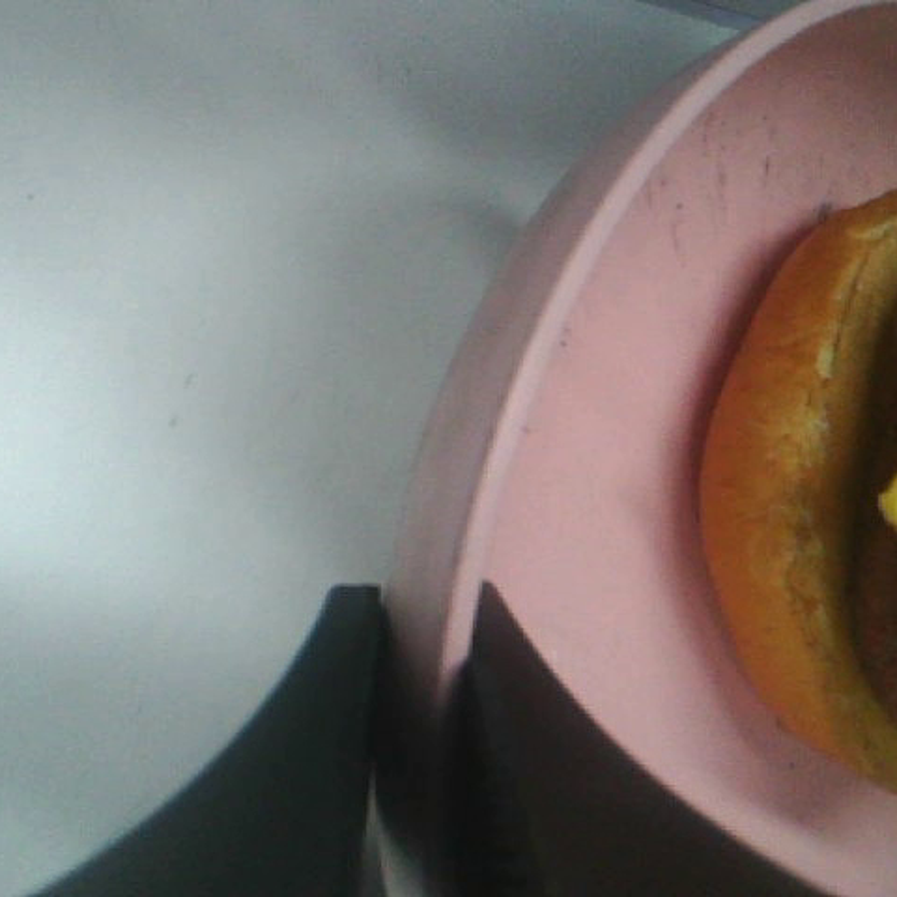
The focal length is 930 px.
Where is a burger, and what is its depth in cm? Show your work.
Pixel: (853, 475)
Opposite edges: (852, 208), (852, 768)
Apparent span = 768 - 208 = 560 px
Physical span ≈ 8.7 cm
Depth = focal length * physical span / apparent span = 930 * 8.7 / 560 = 14.4 cm
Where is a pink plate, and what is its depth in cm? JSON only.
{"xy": [559, 456], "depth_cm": 13.8}
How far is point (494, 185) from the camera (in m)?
0.267
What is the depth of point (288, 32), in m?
0.222
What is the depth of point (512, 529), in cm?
13.1
